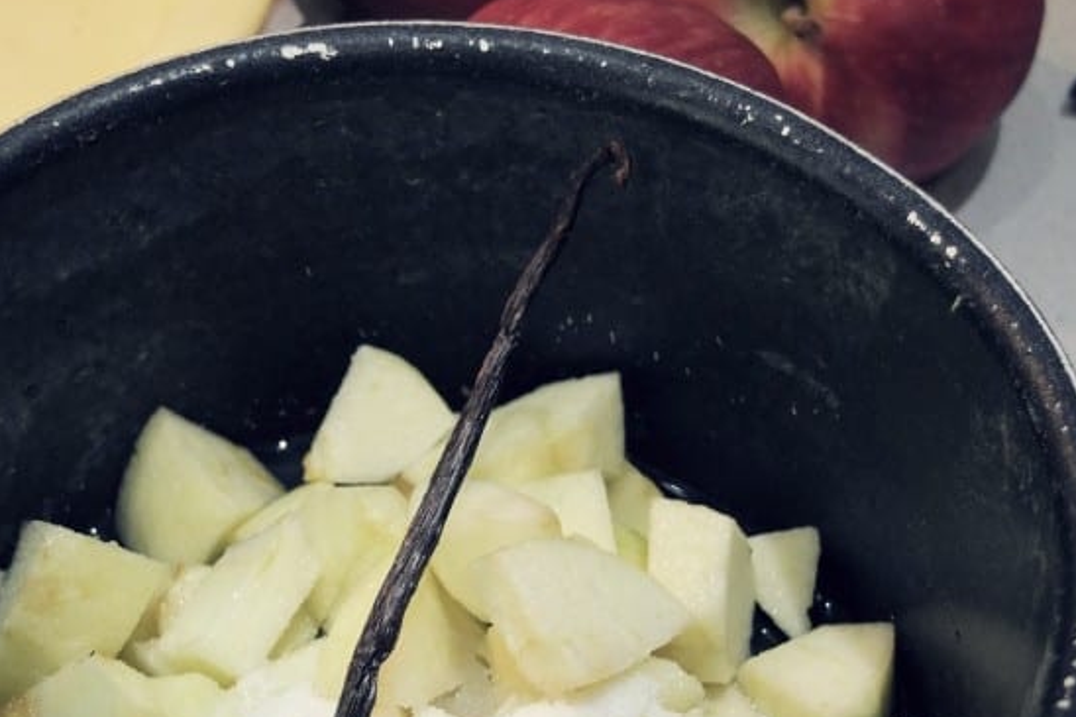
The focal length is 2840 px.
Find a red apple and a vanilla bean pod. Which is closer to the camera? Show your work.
Red apple: pixel (637, 24), depth ~ 54.8 cm
Vanilla bean pod: pixel (393, 623), depth ~ 44.8 cm
Comparison: 44.8 < 54.8
Closer: vanilla bean pod
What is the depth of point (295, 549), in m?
0.49
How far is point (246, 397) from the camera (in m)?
0.53
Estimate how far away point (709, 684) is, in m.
0.48
